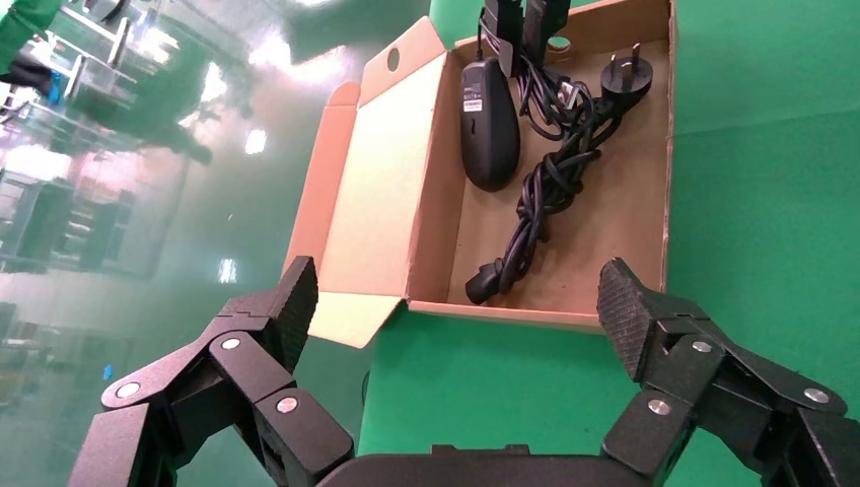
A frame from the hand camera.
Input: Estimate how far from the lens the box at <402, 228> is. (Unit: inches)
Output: Looks like 15.2 inches.
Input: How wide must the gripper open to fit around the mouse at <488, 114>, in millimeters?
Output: Probably around 48 millimeters.
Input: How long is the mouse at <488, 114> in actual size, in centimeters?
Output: 10.9 centimeters or so.
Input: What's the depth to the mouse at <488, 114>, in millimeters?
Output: About 361 millimeters from the camera.
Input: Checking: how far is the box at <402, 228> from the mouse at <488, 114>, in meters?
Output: It comes to 0.120 meters.
